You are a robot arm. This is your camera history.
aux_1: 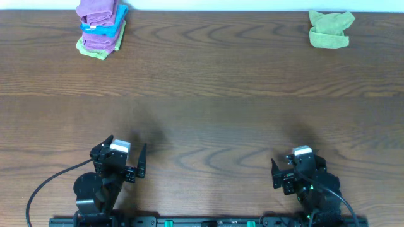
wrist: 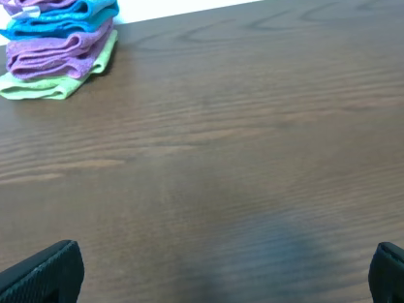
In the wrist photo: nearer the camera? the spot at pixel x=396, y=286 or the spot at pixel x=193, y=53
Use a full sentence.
Comparing how far the spot at pixel x=396, y=286 and the spot at pixel x=193, y=53 are from the camera, the nearer is the spot at pixel x=396, y=286.
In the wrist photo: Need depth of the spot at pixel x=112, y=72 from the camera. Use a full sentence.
From where the picture was taken, the spot at pixel x=112, y=72 is about 45.3 cm away.
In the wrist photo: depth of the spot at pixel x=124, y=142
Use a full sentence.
The camera depth at the spot at pixel x=124, y=142 is 34.4 cm.
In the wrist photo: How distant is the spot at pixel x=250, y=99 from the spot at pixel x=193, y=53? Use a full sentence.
The distance of the spot at pixel x=193, y=53 from the spot at pixel x=250, y=99 is about 14.4 cm.
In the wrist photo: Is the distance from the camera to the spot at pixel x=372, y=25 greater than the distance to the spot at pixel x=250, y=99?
yep
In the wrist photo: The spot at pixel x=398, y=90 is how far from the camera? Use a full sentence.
The spot at pixel x=398, y=90 is at a depth of 35.1 cm.
